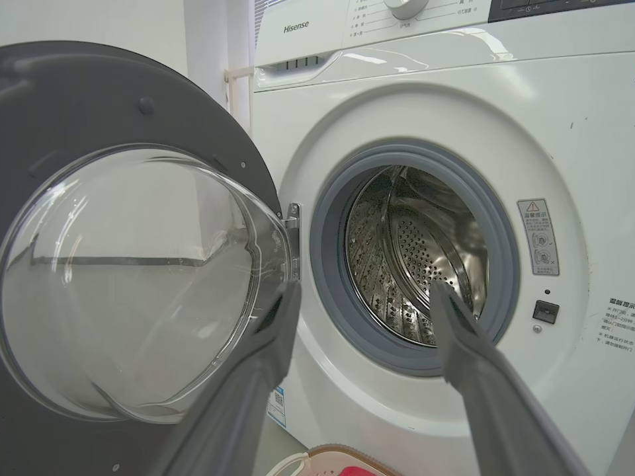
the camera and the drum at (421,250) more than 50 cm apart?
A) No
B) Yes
B) Yes
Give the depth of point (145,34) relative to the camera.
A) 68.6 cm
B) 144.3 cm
B) 144.3 cm
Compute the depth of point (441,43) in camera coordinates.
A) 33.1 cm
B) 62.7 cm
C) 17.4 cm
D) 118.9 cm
A) 33.1 cm
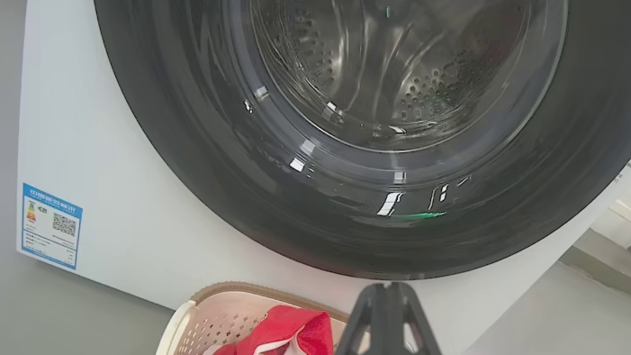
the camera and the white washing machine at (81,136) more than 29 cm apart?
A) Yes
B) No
A) Yes
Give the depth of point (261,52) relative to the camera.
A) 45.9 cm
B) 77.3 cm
A) 45.9 cm
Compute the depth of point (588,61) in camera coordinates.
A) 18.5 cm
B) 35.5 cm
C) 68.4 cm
B) 35.5 cm
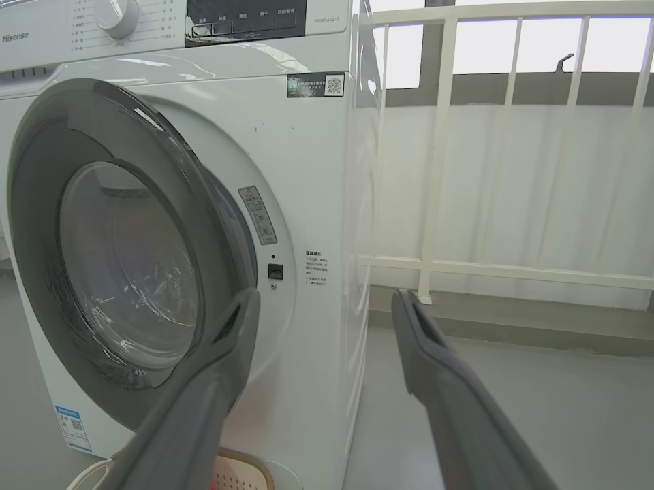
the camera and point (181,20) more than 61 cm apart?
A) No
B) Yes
A) No
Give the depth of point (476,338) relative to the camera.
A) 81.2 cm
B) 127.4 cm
B) 127.4 cm
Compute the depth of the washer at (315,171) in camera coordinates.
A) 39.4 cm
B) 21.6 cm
A) 39.4 cm
